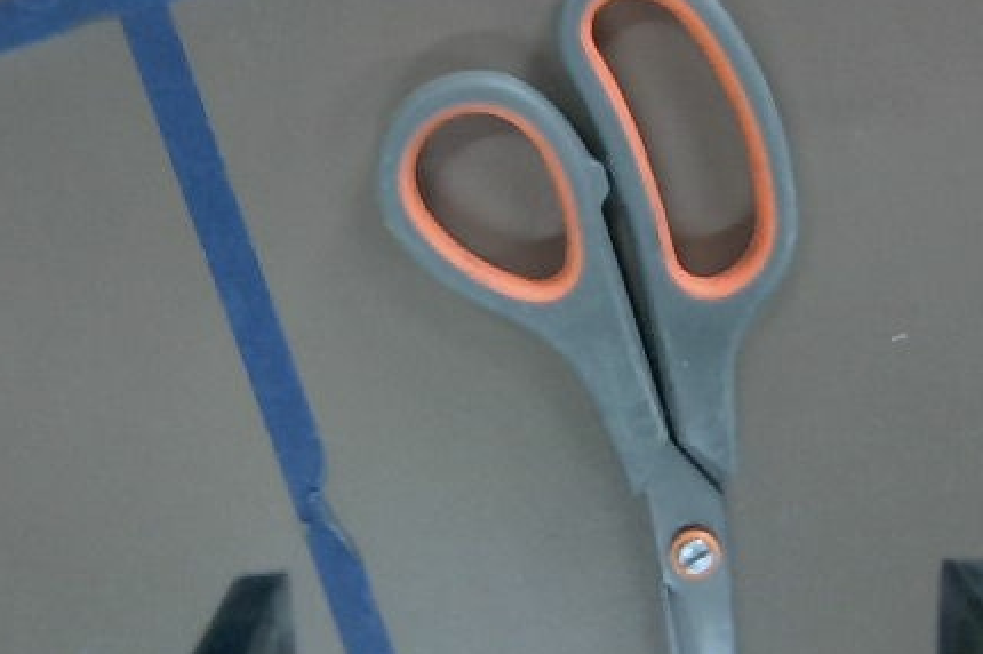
my fingertips and the scissors at pixel (654,346): how far apart in m? Tell me briefly.
Answer: Approximately 0.061 meters.
